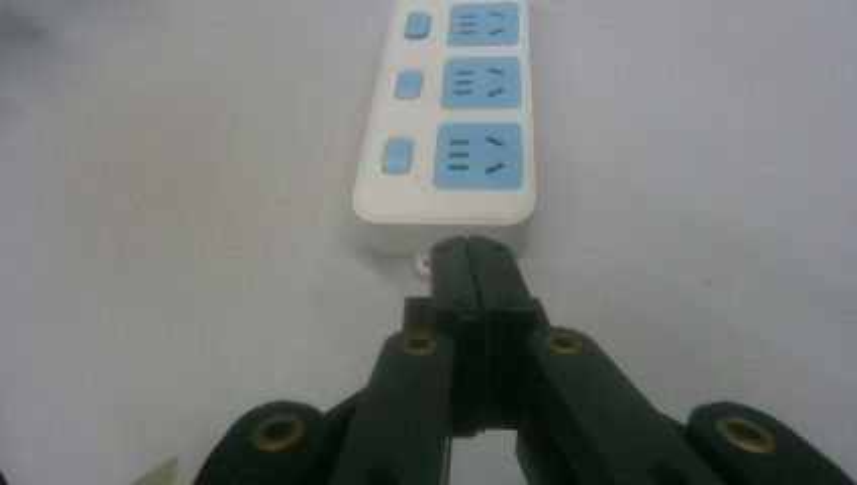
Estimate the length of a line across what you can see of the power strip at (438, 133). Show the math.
Real size ≈ 6.9 cm
Edges: (366, 133), (530, 133)
Size in the image = 530 − 366 = 164 px
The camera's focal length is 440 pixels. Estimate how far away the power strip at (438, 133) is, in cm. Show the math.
Distance from the camera = focal length × real size / size in the image = 440 × 6.9 / 164 = 18.5 cm
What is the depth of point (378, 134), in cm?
18.7
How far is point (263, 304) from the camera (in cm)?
18.5
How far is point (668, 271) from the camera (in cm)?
17.6
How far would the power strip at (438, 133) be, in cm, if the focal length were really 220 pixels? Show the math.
Distance from the camera = focal length × real size / size in the image = 220 × 6.9 / 164 = 9.3 cm
